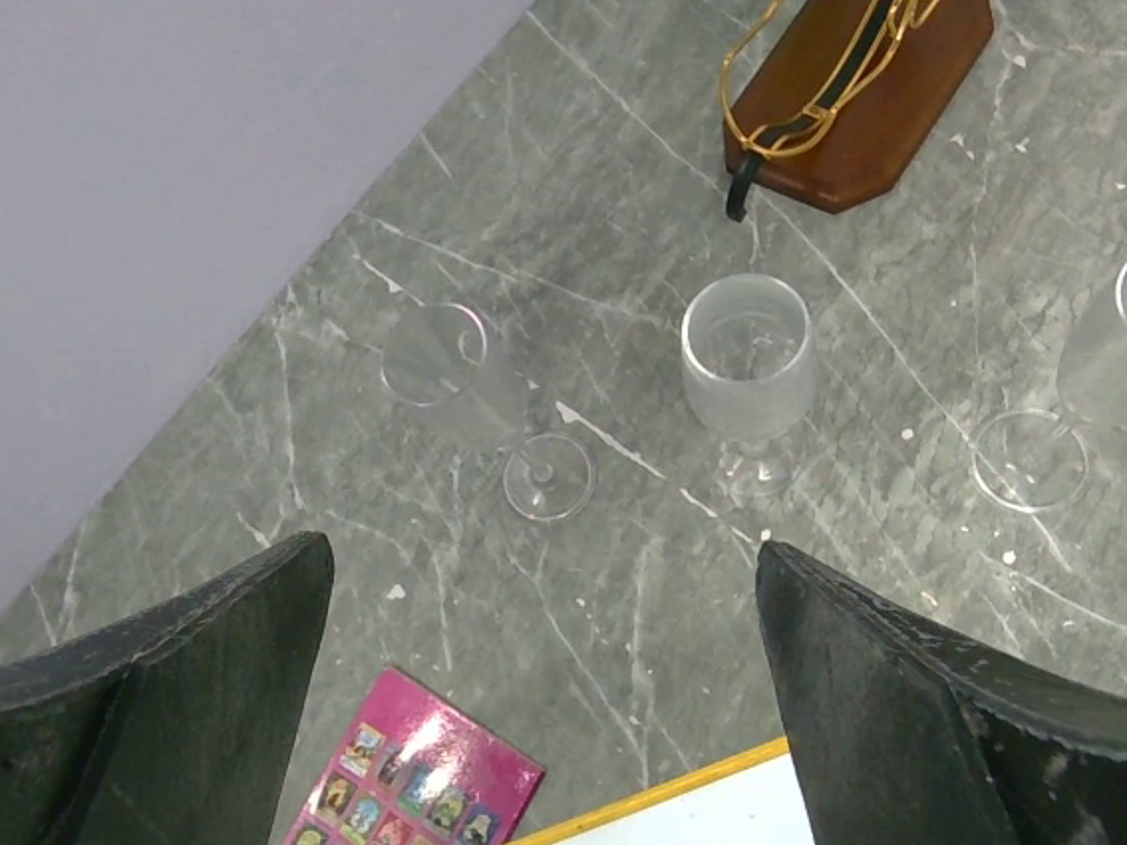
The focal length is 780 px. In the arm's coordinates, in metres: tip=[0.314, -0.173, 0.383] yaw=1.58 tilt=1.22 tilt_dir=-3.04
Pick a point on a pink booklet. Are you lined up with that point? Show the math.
Pink booklet: pixel (400, 800)
Where the gripper would land if it went straight down: (707, 677)
Gap right in the image ~ -0.202 m
Gap up in the image ~ -0.075 m
Image right, in the arm's axes = (cos(yaw), sin(yaw)) = (cos(1.58), sin(1.58)) = (-0.009, 1.000)
Image up, in the arm's axes = (-sin(yaw), cos(yaw)) = (-1.000, -0.009)
Move = gap right * image right + gap up * image up = -0.202 * (-0.009, 1.000) + (-0.075) * (-1.000, -0.009) = (0.077, -0.201) m
New position = tip + move = (0.314, -0.173) + (0.077, -0.201) = (0.391, -0.374) m
Distance to move = sqrt(0.077**2 + (-0.201)**2) = 0.215 m
Lined up (within 0.02 m)? 0.215 >= 0.02, so no
